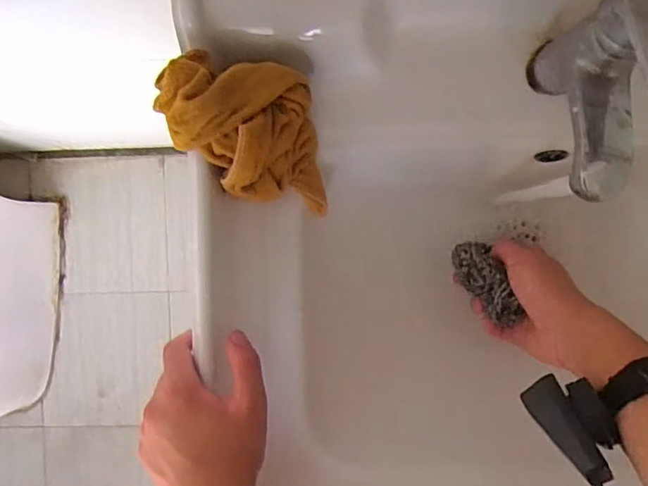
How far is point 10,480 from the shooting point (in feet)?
3.94

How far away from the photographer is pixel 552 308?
1.455 ft

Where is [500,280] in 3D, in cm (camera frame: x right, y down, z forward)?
(16.0, 3.4, 49.2)

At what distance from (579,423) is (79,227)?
3.645 feet

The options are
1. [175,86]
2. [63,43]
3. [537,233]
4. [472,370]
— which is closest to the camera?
[175,86]

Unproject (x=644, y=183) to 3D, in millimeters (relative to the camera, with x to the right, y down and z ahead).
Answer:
(297, -55, 503)

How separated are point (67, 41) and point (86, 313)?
0.57 meters

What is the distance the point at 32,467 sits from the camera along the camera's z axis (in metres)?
1.22

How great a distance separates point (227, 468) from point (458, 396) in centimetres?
33.8

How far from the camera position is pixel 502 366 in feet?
2.04

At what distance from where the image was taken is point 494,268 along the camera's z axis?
494mm

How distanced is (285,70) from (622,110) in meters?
0.23

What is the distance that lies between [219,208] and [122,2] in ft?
3.10

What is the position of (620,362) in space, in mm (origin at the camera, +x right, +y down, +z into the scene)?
(205, 83, 375)

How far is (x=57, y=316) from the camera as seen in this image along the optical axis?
1.19m

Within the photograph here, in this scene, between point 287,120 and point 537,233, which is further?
point 537,233

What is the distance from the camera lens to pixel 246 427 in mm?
395

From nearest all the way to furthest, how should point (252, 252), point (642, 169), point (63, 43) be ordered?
point (252, 252), point (642, 169), point (63, 43)

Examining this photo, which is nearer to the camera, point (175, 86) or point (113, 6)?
point (175, 86)

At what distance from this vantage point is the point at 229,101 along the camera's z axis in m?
0.39

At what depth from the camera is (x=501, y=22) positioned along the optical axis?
445 millimetres

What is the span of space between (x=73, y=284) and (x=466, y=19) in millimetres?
1046

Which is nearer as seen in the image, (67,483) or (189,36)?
(189,36)
